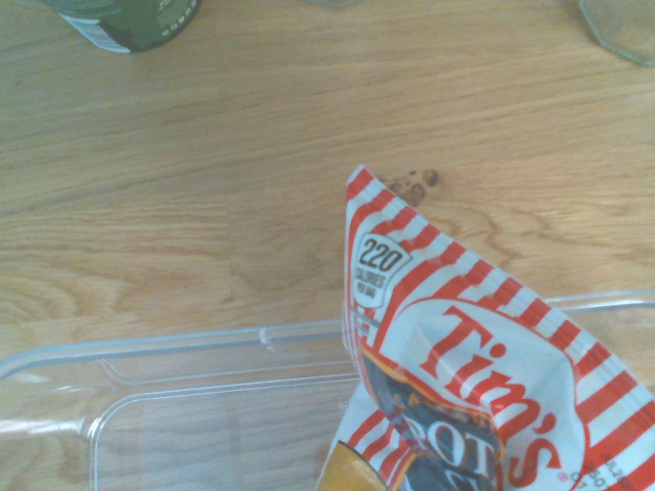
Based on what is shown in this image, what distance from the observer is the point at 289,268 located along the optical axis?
0.264 meters

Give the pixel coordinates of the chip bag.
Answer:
[481, 388]

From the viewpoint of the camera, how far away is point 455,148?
0.268 meters

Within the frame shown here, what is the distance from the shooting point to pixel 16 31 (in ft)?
0.974

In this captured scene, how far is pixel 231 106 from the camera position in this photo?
0.280 metres

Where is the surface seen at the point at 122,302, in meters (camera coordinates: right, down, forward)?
(-0.088, 0.027, 0.267)

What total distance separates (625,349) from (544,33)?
0.139 metres

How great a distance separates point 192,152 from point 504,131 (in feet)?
0.447

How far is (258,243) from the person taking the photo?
0.267m

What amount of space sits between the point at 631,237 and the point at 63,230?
0.241 m

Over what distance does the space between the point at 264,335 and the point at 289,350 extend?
1.2cm

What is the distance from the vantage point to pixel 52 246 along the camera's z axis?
10.83 inches

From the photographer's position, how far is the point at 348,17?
283 mm

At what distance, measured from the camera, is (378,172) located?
26.8 centimetres

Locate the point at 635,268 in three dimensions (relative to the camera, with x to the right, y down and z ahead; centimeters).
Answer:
(12.4, 1.2, 25.4)
